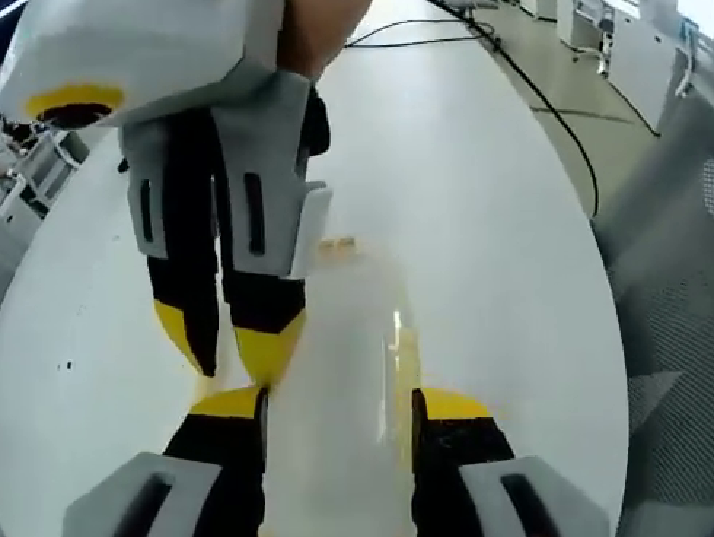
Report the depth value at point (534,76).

187.9 cm

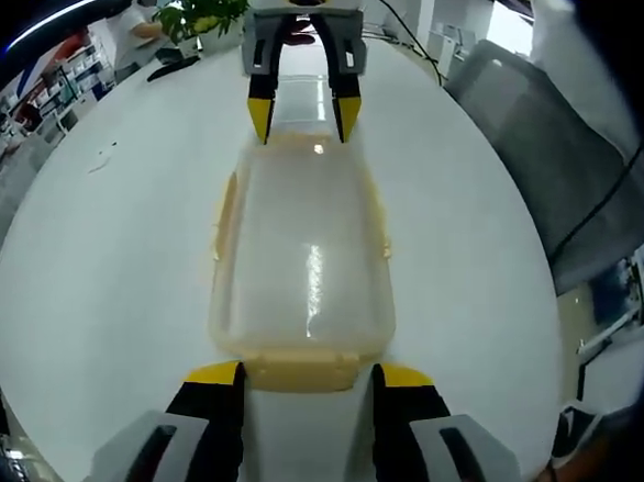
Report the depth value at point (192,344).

11.9 cm

